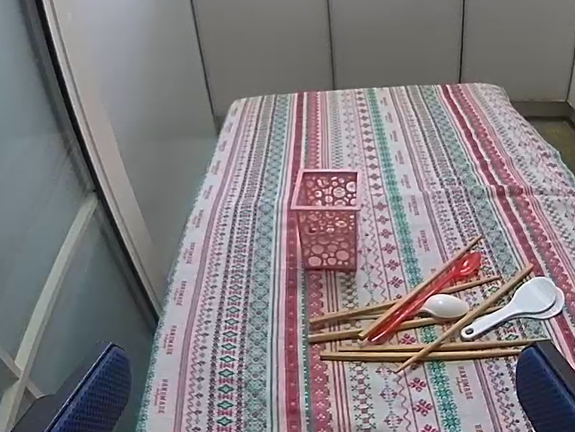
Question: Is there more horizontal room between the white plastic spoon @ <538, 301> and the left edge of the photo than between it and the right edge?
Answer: Yes

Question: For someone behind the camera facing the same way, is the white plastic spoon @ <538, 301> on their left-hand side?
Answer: No

